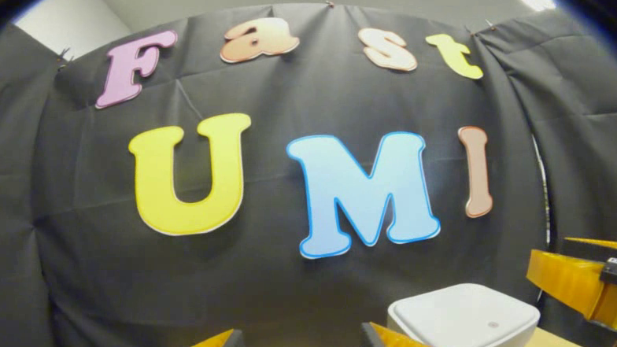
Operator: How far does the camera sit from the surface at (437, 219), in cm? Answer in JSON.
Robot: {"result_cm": 62}
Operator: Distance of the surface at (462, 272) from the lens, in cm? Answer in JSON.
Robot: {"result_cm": 61}
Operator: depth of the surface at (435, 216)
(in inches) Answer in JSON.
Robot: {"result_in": 25}
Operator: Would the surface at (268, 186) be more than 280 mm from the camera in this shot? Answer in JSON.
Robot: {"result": true}
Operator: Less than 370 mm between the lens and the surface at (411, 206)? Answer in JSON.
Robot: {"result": false}
